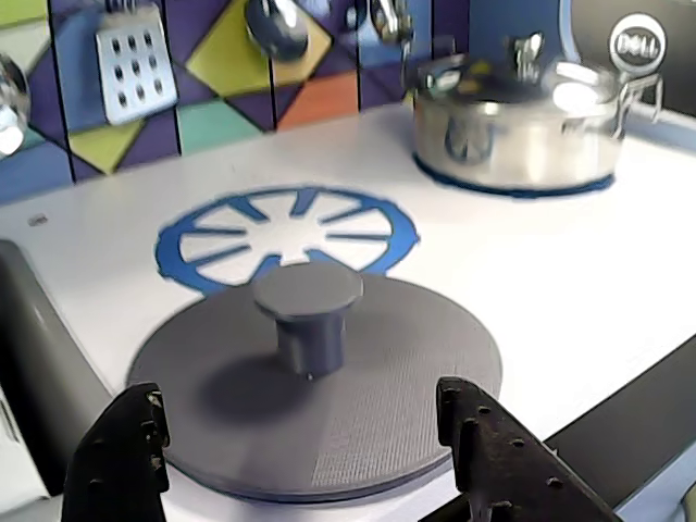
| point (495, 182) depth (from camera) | 0.301 m |
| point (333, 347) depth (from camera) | 0.176 m |
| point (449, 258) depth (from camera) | 0.250 m |
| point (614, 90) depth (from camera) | 0.300 m |
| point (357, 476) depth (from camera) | 0.149 m |
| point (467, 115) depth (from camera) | 0.295 m |
